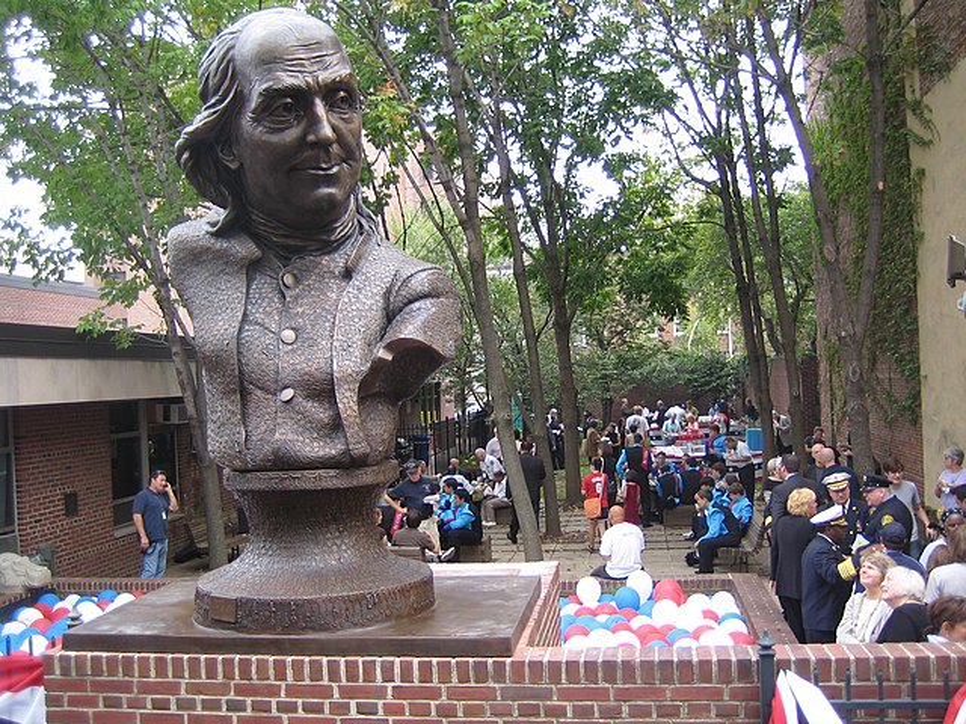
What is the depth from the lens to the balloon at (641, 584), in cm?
914.5
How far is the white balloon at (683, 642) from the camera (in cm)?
653.3
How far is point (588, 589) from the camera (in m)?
8.789
